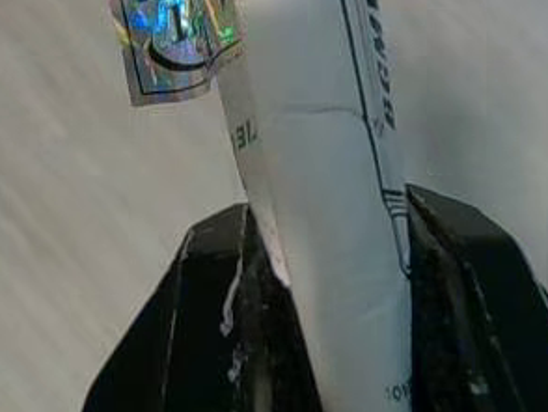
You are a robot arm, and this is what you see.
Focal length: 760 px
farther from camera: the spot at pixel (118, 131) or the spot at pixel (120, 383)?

the spot at pixel (118, 131)

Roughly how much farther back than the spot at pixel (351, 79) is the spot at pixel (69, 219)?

about 28.7 in

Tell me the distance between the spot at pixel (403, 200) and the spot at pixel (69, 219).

about 29.9 in

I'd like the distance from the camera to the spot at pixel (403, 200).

about 2.8 in

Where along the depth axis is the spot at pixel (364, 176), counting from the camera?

about 2.7 in

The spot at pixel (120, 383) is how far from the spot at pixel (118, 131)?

about 29.9 in

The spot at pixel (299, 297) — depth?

about 2.7 in

